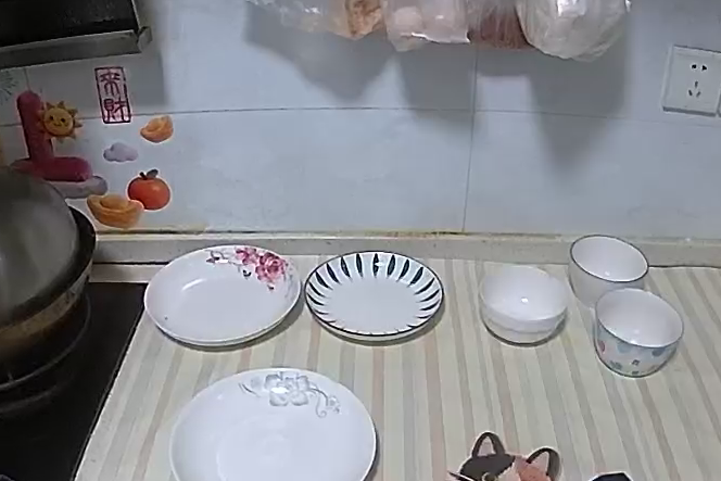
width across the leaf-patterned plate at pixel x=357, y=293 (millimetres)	180
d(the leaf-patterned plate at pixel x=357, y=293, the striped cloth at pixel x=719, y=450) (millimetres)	497
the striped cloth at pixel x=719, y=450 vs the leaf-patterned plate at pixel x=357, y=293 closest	striped cloth
